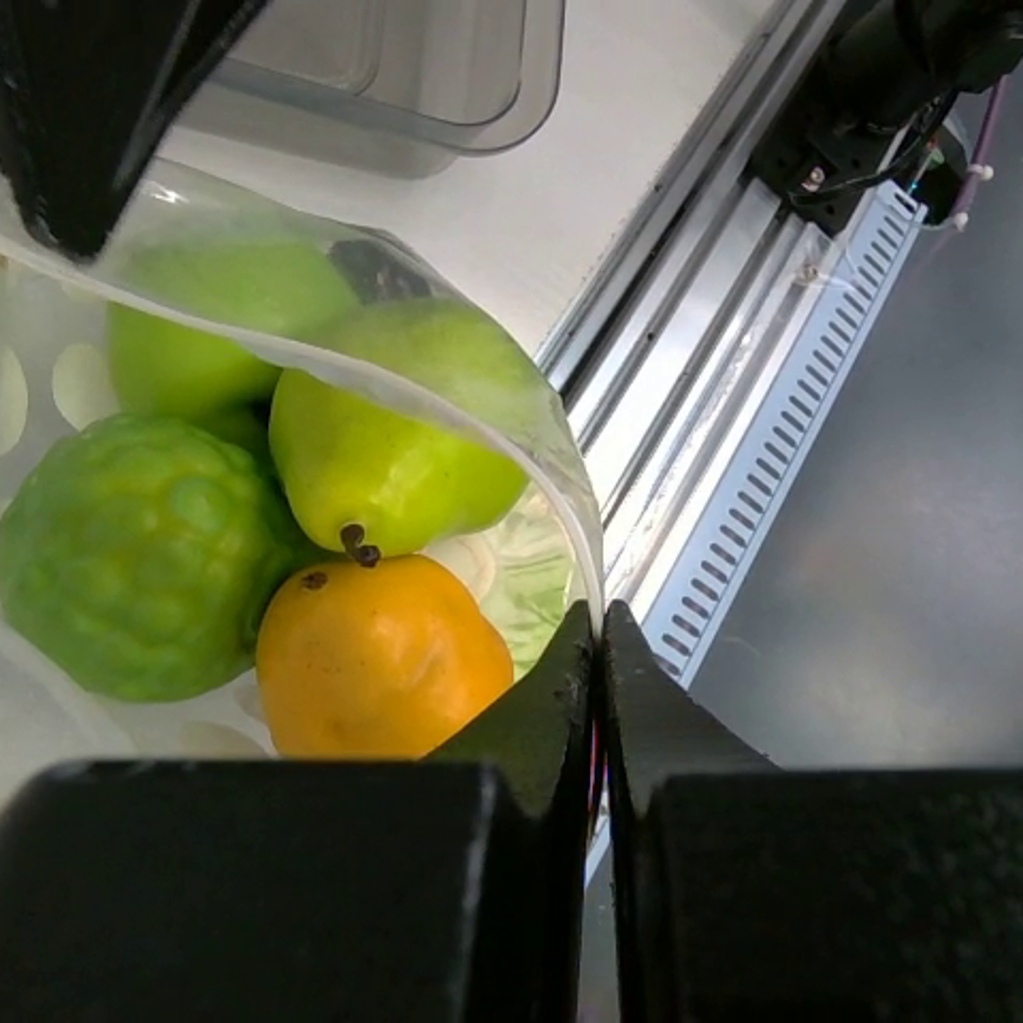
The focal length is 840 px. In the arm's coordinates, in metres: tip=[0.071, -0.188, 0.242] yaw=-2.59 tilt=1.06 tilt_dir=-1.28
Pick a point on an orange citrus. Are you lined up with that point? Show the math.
Orange citrus: at (378, 651)
Where the gripper would land if lowered straight down: (489, 618)
Gap right in the picture ≈ -0.029 m
Gap up in the picture ≈ -0.008 m
Picture right, in the arm's axes = (cos(yaw), sin(yaw)) = (cos(-2.59), sin(-2.59)) = (-0.852, -0.524)
Picture up, in the arm's axes = (-sin(yaw), cos(yaw)) = (0.524, -0.852)
Move = gap right * picture right + gap up * picture up = -0.029 * (-0.852, -0.524) + (-0.008) * (0.524, -0.852) = (0.021, 0.022) m
Target = tip + move = (0.071, -0.188) + (0.021, 0.022) = (0.092, -0.166) m
Distance to move = sqrt(0.021^2 + 0.022^2) = 0.030 m
Lined up (within 0.02 m)? 0.030 >= 0.02, so no
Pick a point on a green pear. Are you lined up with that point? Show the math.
Green pear: at (397, 437)
Where the gripper would land if lowered straight down: (489, 618)
Gap right in the picture ≈ -0.025 m
Gap up in the picture ≈ 0.043 m
Picture right, in the arm's axes = (cos(yaw), sin(yaw)) = (cos(-2.59), sin(-2.59)) = (-0.852, -0.524)
Picture up, in the arm's axes = (-sin(yaw), cos(yaw)) = (0.524, -0.852)
Move = gap right * picture right + gap up * picture up = -0.025 * (-0.852, -0.524) + 0.043 * (0.524, -0.852) = (0.044, -0.024) m
Target = tip + move = (0.071, -0.188) + (0.044, -0.024) = (0.115, -0.212) m
Distance to move = sqrt(0.044^2 + (-0.024)^2) = 0.050 m
Lined up (within 0.02 m)? 0.050 >= 0.02, so no
